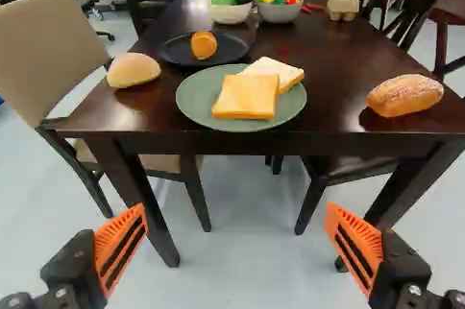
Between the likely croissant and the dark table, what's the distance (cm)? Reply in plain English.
They're about 21 cm apart.

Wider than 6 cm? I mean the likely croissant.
Yes

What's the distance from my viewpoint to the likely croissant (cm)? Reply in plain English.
It's roughly 39 cm from the lens.

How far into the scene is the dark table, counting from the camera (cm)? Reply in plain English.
About 56 cm from the camera.

